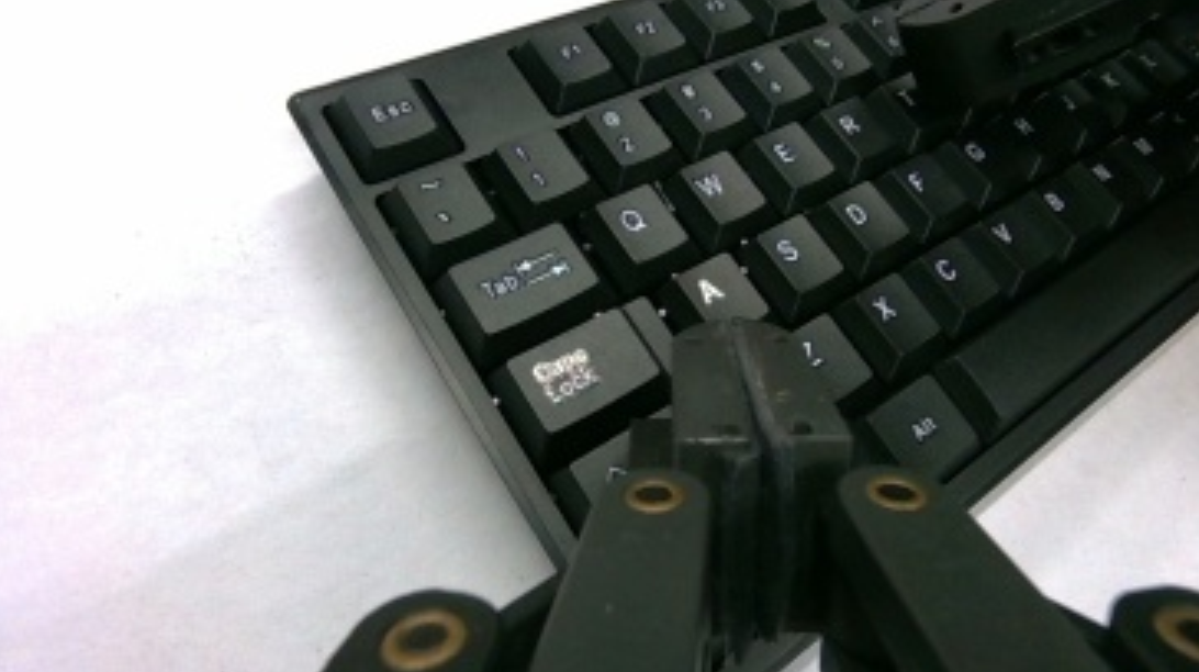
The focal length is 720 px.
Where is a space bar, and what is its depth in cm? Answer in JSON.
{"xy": [1022, 357], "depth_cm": 13.9}
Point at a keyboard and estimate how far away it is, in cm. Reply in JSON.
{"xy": [673, 159], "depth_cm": 14.1}
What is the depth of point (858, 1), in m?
0.177
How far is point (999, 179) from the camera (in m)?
0.157
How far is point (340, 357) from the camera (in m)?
0.128
